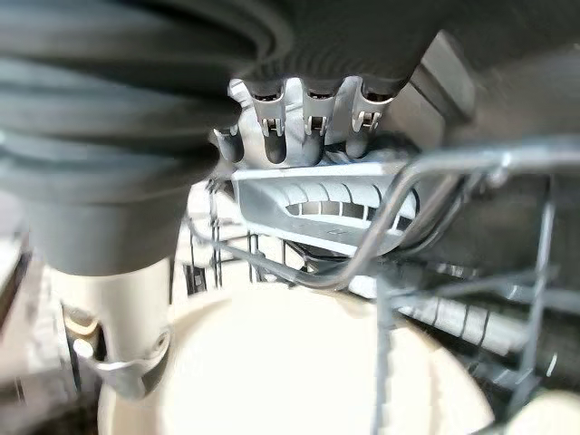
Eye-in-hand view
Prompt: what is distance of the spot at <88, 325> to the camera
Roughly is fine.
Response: Approximately 3 inches.

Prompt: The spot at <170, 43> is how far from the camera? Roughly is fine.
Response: Approximately 2 inches.

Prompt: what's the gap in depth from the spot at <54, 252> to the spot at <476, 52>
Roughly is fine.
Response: Approximately 6 inches.

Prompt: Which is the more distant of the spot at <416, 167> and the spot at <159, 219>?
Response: The spot at <416, 167>.

